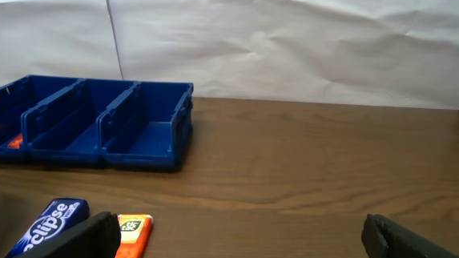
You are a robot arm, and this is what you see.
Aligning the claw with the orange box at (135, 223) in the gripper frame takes 119 millimeters to the left and 144 millimeters down.
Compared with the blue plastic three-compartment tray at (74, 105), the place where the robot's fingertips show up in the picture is lower.
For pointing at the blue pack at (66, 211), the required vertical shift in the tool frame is down.
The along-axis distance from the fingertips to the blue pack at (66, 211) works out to 129 millimeters.
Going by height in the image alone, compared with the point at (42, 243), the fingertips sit higher.
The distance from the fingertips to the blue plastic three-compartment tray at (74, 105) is 448 millimeters.
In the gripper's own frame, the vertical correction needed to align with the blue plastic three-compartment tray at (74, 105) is 90 millimeters down.
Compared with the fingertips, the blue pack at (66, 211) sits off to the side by 193 millimeters to the left.
